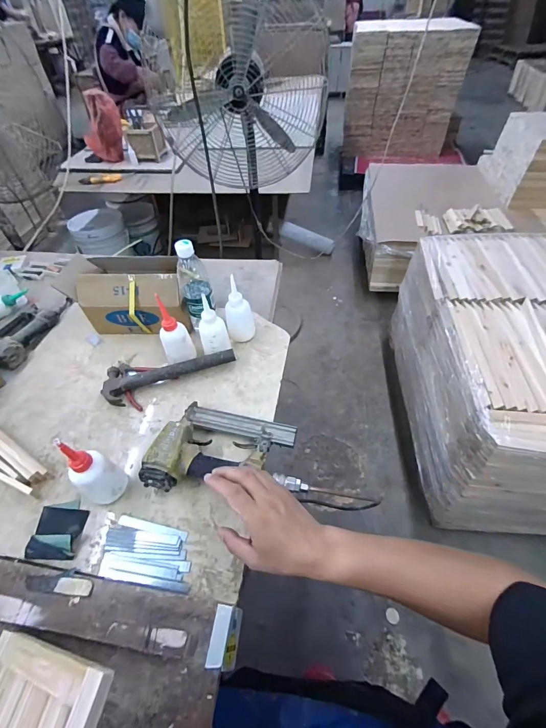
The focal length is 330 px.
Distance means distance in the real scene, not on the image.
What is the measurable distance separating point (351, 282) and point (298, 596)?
1.580m

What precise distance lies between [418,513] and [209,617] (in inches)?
36.63

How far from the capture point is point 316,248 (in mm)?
2115

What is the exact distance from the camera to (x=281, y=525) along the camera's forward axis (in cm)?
39.5

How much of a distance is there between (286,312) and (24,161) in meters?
1.806

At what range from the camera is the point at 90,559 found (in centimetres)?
50.1

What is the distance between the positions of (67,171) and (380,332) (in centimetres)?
152.9

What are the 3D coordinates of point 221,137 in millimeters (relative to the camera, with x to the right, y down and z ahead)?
(-170, -743, 1086)

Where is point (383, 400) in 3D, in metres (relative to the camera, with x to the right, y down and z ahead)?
(0.477, 0.156, 1.435)

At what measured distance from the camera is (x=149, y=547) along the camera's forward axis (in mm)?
513

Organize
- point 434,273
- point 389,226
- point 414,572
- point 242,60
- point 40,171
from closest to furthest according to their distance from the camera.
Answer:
point 414,572
point 242,60
point 434,273
point 389,226
point 40,171

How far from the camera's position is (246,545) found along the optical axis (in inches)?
16.15

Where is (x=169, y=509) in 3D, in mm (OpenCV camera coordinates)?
(-170, 239, 546)

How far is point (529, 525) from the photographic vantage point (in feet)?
3.402

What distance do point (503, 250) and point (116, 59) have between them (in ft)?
7.291

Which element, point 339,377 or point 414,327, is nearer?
point 414,327

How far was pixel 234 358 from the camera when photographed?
0.700m

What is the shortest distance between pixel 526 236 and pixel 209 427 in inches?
56.57

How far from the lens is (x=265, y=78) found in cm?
99.4

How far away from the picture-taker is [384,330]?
1689 mm

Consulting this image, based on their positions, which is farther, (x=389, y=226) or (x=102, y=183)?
(x=389, y=226)

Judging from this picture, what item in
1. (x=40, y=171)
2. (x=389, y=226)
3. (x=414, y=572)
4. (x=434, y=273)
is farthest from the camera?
(x=40, y=171)

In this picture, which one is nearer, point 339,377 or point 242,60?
point 242,60
